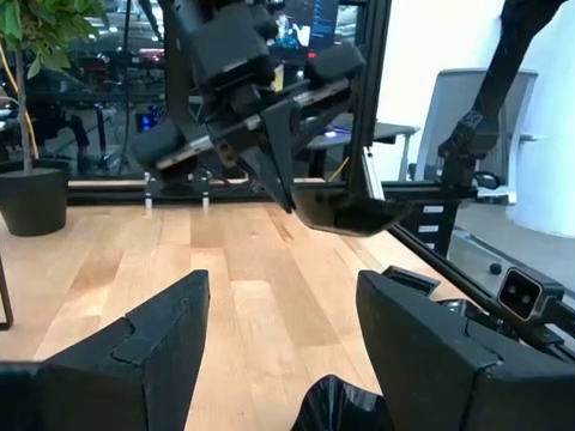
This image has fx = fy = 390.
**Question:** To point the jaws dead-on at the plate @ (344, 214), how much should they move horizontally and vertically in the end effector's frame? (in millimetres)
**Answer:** The gripper should go 55 millimetres right and 33 millimetres down.

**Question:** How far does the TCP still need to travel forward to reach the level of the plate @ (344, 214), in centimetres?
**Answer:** Approximately 15.9 centimetres.

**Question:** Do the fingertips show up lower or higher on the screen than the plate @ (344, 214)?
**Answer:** In the frame, the fingertips appear lower than the plate @ (344, 214).

